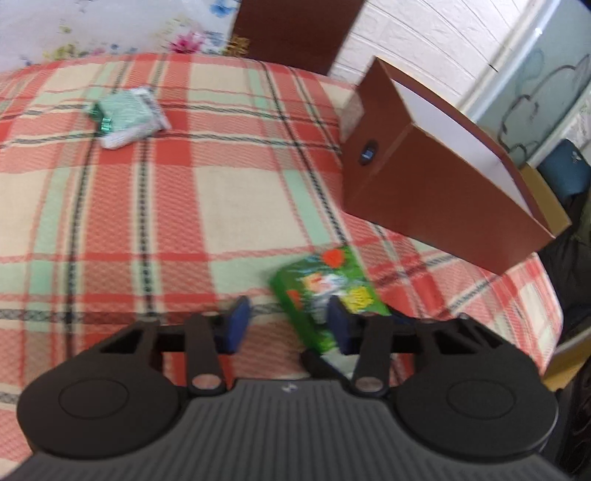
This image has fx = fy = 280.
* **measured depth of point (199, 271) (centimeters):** 16.0
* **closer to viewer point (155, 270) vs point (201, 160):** point (155, 270)
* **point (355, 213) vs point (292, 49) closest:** point (355, 213)
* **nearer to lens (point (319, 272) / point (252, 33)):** point (319, 272)
